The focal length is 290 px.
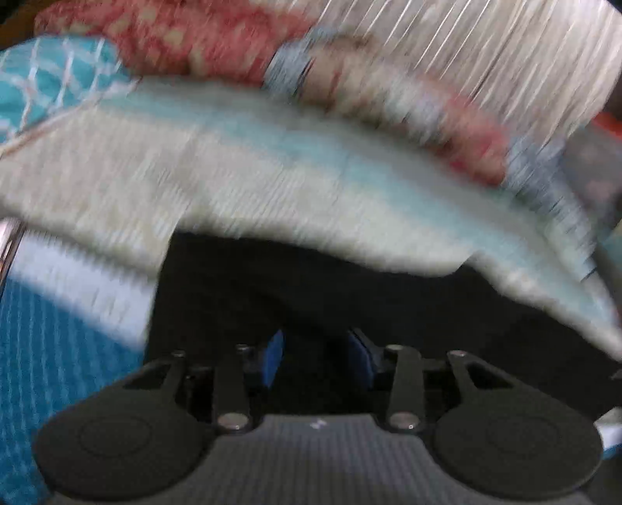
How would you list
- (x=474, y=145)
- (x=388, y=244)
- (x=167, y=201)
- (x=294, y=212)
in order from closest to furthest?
(x=167, y=201) → (x=294, y=212) → (x=388, y=244) → (x=474, y=145)

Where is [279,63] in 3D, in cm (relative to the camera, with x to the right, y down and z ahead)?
(-8.1, -42.2, 48.5)

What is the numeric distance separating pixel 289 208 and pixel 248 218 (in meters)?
0.051

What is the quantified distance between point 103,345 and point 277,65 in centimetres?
58.4

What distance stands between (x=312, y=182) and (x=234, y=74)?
0.351 metres

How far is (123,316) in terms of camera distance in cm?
14.5

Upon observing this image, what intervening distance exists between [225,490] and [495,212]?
0.724 meters

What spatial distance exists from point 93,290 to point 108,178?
0.144 metres

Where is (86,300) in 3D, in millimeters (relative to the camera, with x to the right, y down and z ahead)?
(-146, 21, 139)

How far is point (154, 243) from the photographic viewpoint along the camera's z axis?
193 mm

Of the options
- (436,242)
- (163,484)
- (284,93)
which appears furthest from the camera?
(284,93)

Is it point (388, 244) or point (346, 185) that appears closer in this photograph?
point (388, 244)

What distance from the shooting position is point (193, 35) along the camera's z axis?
447mm

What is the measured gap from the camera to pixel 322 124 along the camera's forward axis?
527 millimetres

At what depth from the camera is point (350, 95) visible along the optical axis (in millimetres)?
520

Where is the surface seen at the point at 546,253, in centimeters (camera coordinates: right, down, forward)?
(59.2, -3.8, 58.2)

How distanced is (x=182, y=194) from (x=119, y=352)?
15.8 centimetres

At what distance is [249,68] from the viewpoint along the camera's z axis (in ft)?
1.555

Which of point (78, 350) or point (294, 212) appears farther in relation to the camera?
point (294, 212)

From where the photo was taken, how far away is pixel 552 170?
1.020 metres

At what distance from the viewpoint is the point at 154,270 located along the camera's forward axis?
0.580 ft

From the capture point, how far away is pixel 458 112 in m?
0.573
